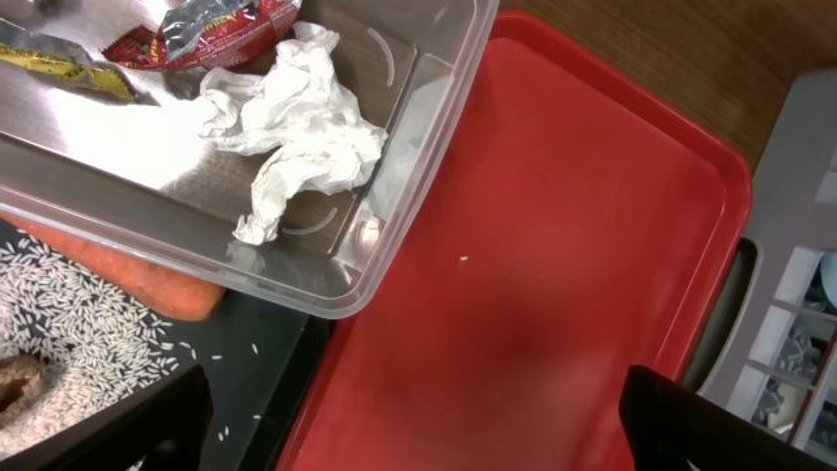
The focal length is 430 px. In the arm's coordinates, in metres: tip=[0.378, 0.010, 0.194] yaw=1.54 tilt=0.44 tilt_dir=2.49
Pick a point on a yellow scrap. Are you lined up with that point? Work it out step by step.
Yellow scrap: at (54, 63)
Going straight down, the gripper lands at: (356, 285)
Offset right in the image ≈ -0.134 m
Offset up in the image ≈ 0.101 m
Image right, in the arm's axes = (cos(yaw), sin(yaw)) = (cos(1.54), sin(1.54)) = (0.031, 1.000)
Image up, in the arm's axes = (-sin(yaw), cos(yaw)) = (-1.000, 0.031)
Move = offset right × image right + offset up × image up = -0.134 × (0.031, 1.000) + 0.101 × (-1.000, 0.031) = (-0.105, -0.131) m
Target = tip + move = (0.378, 0.010) + (-0.105, -0.131) = (0.273, -0.121) m
Length of the move = √((-0.105)² + (-0.131)²) = 0.168 m
Lined up (within 0.02 m)? 0.168 ≥ 0.02, so no
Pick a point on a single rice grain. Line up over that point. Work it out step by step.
Single rice grain: at (464, 259)
Going straight down, the gripper lands at: (356, 285)
Offset right in the image ≈ 0.092 m
Offset up in the image ≈ -0.006 m (measured in the arm's xy plane; from this camera angle, the point appears above the landing spot)
Image right, in the arm's axes = (cos(yaw), sin(yaw)) = (cos(1.54), sin(1.54)) = (0.031, 1.000)
Image up, in the arm's axes = (-sin(yaw), cos(yaw)) = (-1.000, 0.031)
Move = offset right × image right + offset up × image up = 0.092 × (0.031, 1.000) + (-0.006) × (-1.000, 0.031) = (0.009, 0.092) m
Target = tip + move = (0.378, 0.010) + (0.009, 0.092) = (0.387, 0.102) m
Length of the move = √(0.009² + 0.092²) = 0.092 m
Lined up to begin with (within 0.02 m)? 0.092 ≥ 0.02, so no
